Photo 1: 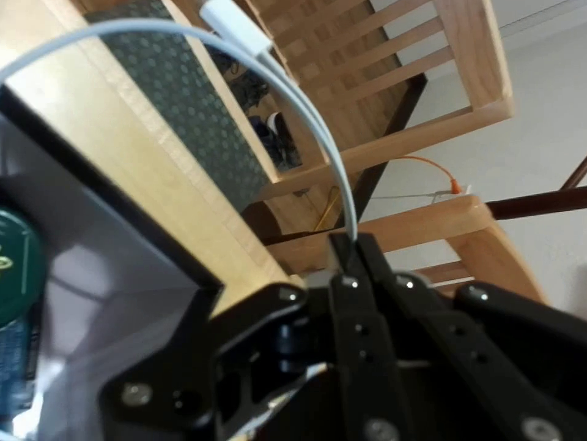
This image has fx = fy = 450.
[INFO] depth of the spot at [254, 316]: 111 mm
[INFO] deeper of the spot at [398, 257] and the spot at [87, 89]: the spot at [398, 257]
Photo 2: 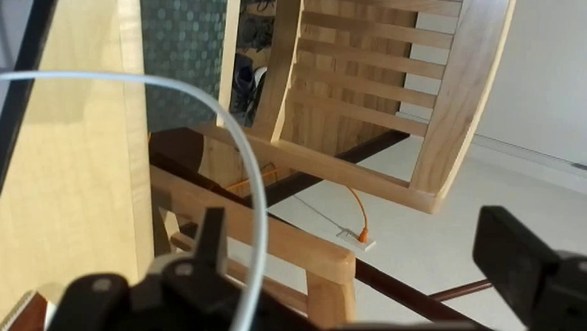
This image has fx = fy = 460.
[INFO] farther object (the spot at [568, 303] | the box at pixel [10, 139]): the box at pixel [10, 139]
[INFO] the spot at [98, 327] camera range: 90 mm
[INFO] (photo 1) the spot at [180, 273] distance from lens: 213 mm
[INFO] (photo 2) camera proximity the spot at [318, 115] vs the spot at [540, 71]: the spot at [318, 115]
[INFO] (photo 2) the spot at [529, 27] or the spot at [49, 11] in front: the spot at [49, 11]
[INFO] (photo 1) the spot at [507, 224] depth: 1265 mm
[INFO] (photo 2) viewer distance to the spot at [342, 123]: 2150 mm
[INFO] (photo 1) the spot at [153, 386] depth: 86 mm
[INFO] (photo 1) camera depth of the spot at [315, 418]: 82 mm
